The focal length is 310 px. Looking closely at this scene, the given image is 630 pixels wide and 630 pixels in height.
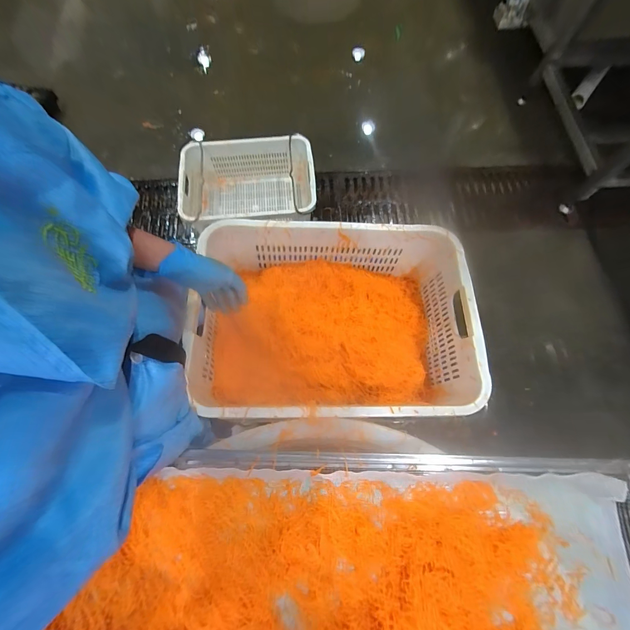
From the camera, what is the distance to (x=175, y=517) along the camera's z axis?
523 mm

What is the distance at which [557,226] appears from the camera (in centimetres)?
165.5

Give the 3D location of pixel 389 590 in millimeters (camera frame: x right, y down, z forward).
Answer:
(119, 439, 500)

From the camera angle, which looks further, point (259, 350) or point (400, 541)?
point (259, 350)

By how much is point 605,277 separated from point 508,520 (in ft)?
5.460

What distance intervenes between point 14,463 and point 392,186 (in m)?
1.888

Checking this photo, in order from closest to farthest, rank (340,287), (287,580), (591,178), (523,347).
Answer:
(287,580) → (340,287) → (523,347) → (591,178)

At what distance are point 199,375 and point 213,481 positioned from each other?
0.206 meters

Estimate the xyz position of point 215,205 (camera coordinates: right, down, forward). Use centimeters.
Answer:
(-52.9, -58.2, 167.0)

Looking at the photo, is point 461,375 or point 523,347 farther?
point 523,347

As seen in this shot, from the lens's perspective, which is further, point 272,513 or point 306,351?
point 306,351

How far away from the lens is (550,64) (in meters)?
1.636

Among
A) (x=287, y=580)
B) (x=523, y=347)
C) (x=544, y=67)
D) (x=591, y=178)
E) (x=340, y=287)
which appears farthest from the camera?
(x=544, y=67)

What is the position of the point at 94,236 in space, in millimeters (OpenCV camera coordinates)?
(-202, -71, 287)

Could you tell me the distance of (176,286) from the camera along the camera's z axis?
566 millimetres

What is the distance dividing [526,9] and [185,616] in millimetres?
2818

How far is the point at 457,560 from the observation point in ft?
1.624

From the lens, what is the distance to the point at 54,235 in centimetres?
26.3

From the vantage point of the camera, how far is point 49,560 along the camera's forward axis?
0.207 metres

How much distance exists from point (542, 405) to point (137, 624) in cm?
150.4

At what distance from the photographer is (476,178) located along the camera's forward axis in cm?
182.7

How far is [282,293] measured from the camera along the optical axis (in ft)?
2.542

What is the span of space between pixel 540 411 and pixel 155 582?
1.458 m
